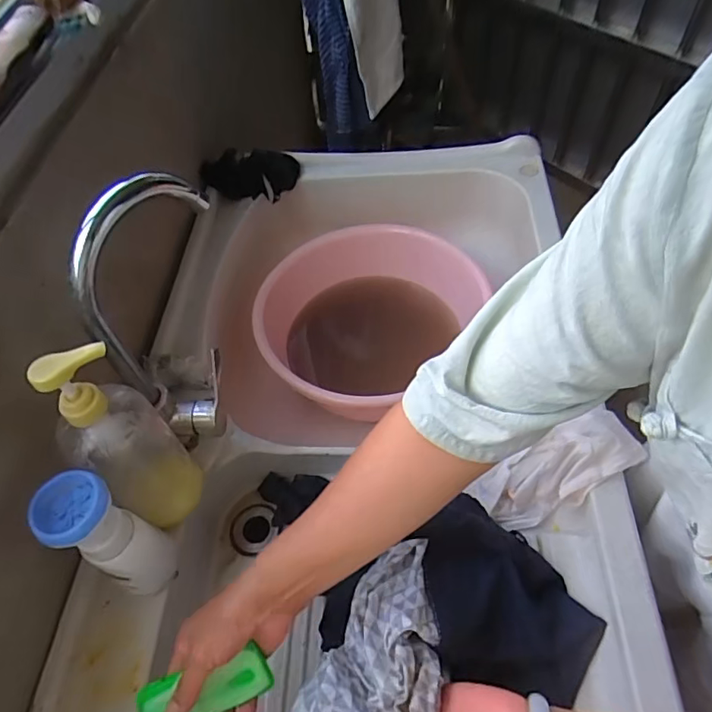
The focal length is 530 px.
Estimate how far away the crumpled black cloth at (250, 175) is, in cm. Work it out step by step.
Edges: (199, 173), (299, 177)
Physical size ≈ 17.4 cm
Size in the image = √((299 − 199)² + (177 − 173)²) = 100 px
Depth = focal length × physical size ÷ size in the image = 530 × 17.4 ÷ 100 = 92.2 cm
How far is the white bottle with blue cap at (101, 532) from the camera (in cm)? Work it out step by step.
Edges: (32, 496), (176, 573)
Physical size ≈ 15.4 cm
Size in the image = √((176 − 32)² + (573 − 496)²) = 163 px
Depth = focal length × physical size ÷ size in the image = 530 × 15.4 ÷ 163 = 50.1 cm
